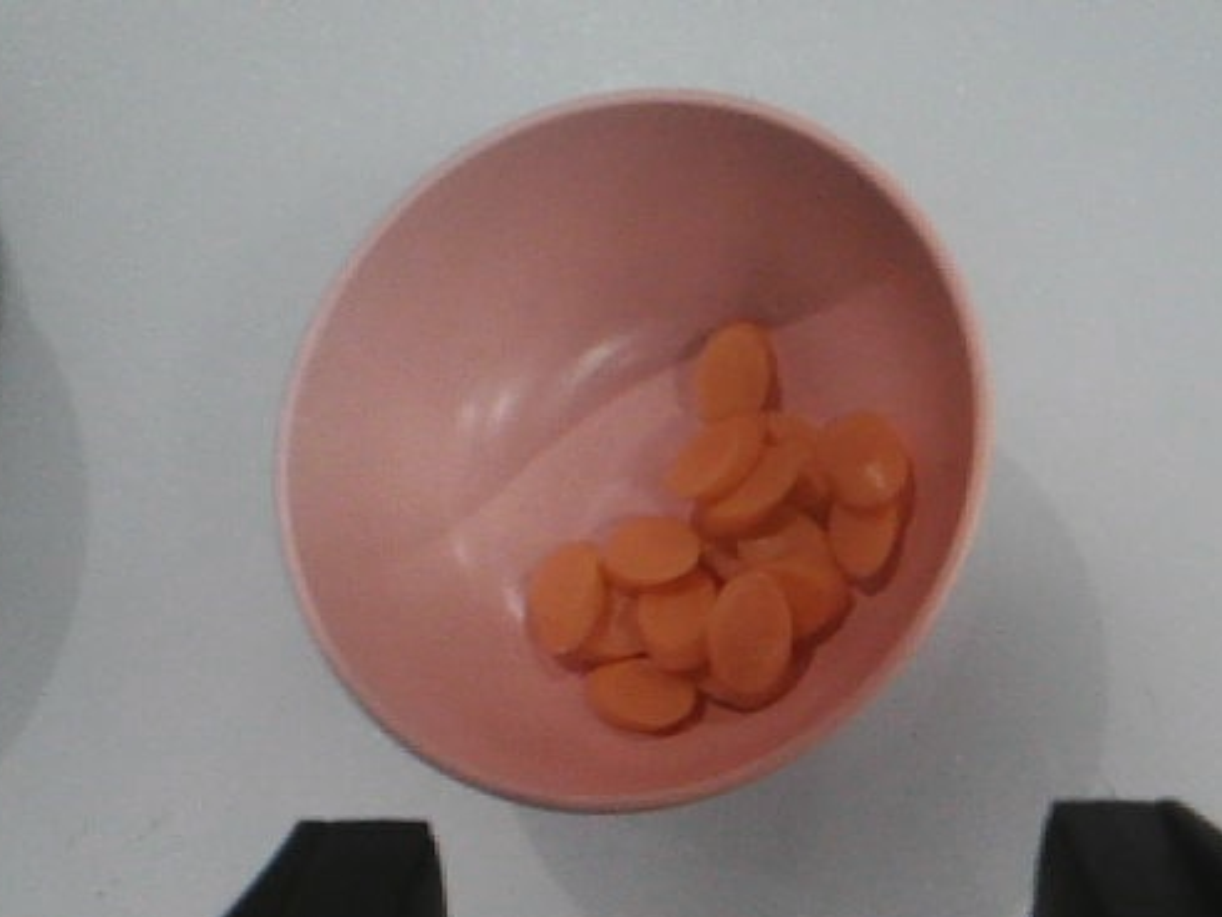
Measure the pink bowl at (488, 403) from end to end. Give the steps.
Real size ≈ 14.2 cm
Edge pixels: (393, 729), (876, 171)
Apparent size = √((876 - 393)² + (729 - 171)²) = 738 px
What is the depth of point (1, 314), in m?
0.332
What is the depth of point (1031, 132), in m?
0.280
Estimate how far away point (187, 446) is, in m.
0.313
